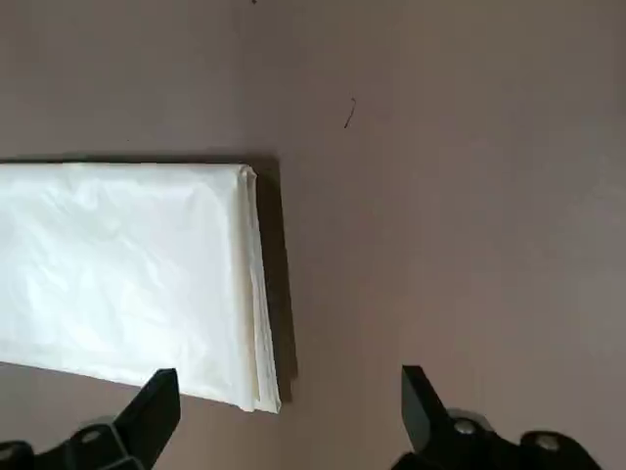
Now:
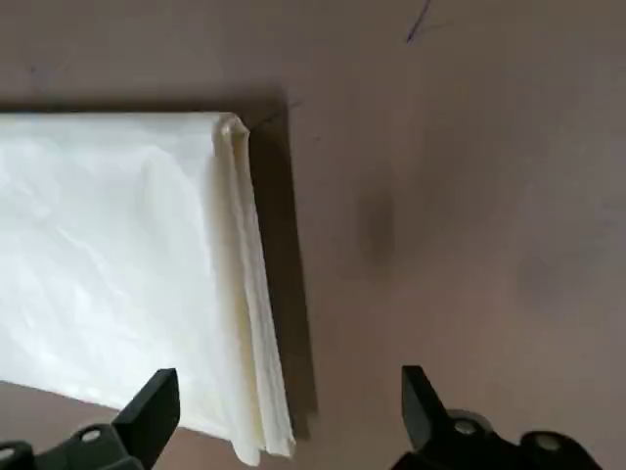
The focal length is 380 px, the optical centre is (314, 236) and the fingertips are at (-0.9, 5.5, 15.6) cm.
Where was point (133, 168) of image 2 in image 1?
[182, 197]
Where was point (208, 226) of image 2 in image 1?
[230, 234]
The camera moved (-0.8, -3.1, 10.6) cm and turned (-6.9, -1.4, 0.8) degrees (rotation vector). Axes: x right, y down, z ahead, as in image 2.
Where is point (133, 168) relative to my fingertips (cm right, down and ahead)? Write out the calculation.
In image 1: (182, 197)
Lens distortion: small
Corrected for the turn = (182, 197) rotated by (6.9, 1.4, -0.8) degrees = (189, 152)
Parallax in x = 189 - 133 = 56 px
Pixels from centre = 189 - 314 = -125 px
Depth = (focal length × move right - pixels from centre × move ahead) / parallax = (380 × (-0.8) - (-125) × 10.6) / 56 = (-304 - (-1325)) / 56 = 1021 / 56 = 18.2 cm
Right of the camera = (x - centre x) × depth / focal length = (133 - 314) × 18.2 / 380 = -8.7 cm
Down from the camera = (y - centre y) × depth / focal length = (168 - 236) × 18.2 / 380 = -3.3 cm
From the fingertips = (right, down, depth) - fingertips = (-8.7, -3.3, 18.2) - (-0.9, 5.5, 15.6) = (-7.8, -8.8, 2.6) cm
Between the fingers? no
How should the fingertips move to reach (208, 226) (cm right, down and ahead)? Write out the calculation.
In image 1: (230, 234)
Lens distortion: small
Corrected for the turn = (230, 234) rotated by (6.9, 1.4, -0.8) degrees = (239, 189)
Parallax in y = 189 - 226 = -37 px
Pixels from centre = 189 - 236 = -47 px
Depth = (focal length × move down - pixels from centre × move ahead) / parallax = (380 × (-3.1) - (-47) × 10.6) / (-37) = (-1178 - (-498.2)) / (-37) = -679.8 / (-37) = 18.4 cm
Right of the camera = (x - centre x) × depth / focal length = (208 - 314) × 18.4 / 380 = -5.1 cm
Down from the camera = (y - centre y) × depth / focal length = (226 - 236) × 18.4 / 380 = -0.5 cm
From the fingertips = (right, down, depth) - fingertips = (-5.1, -0.5, 18.4) - (-0.9, 5.5, 15.6) = (-4.2, -6.0, 2.8) cm
Between the fingers? no
